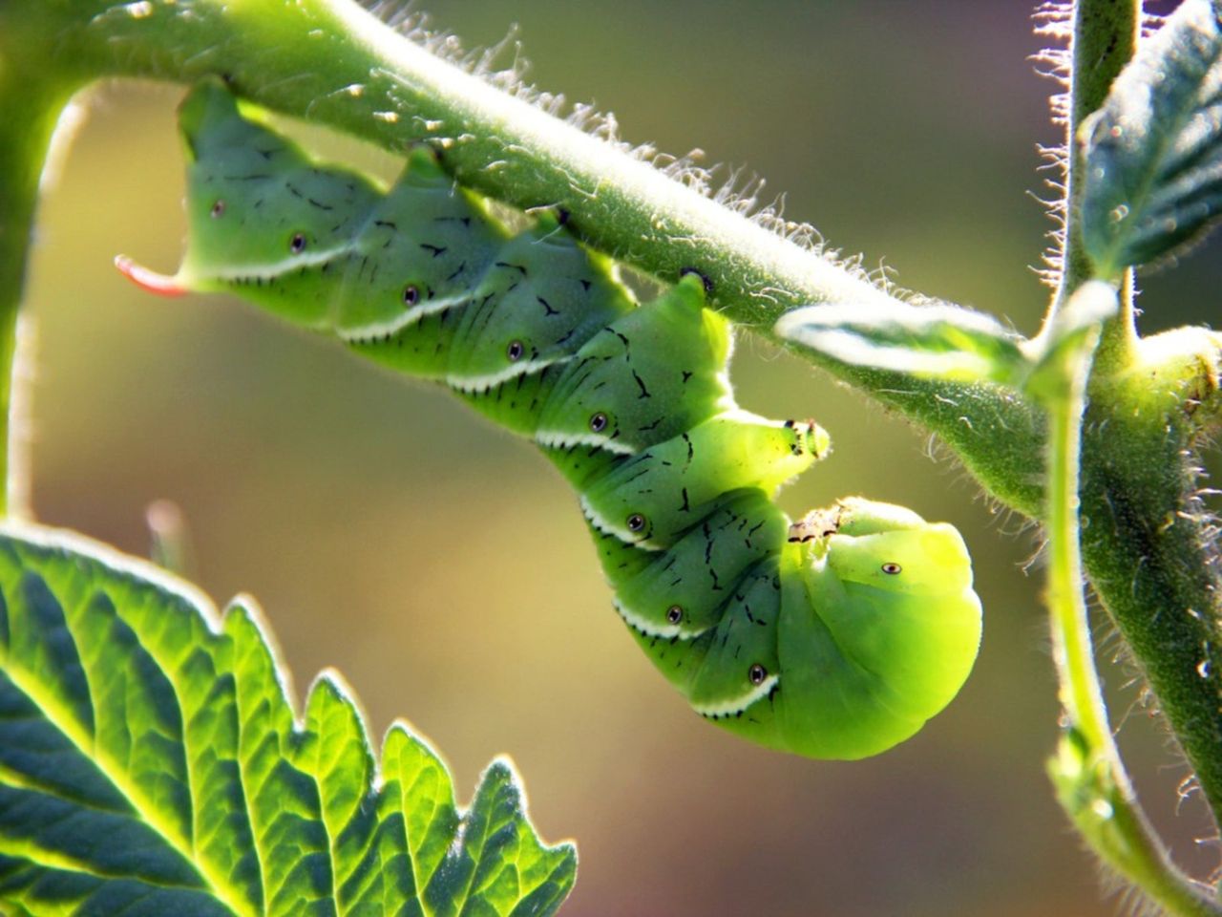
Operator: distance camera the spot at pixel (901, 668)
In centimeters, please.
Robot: 10.7 cm
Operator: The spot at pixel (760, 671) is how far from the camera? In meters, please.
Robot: 0.116 m
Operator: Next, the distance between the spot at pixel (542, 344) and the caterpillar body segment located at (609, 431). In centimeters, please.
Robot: 0.7 cm
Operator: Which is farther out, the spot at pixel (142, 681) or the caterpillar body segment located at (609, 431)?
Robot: The caterpillar body segment located at (609, 431)
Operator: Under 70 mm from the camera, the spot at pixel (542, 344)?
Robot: Nope
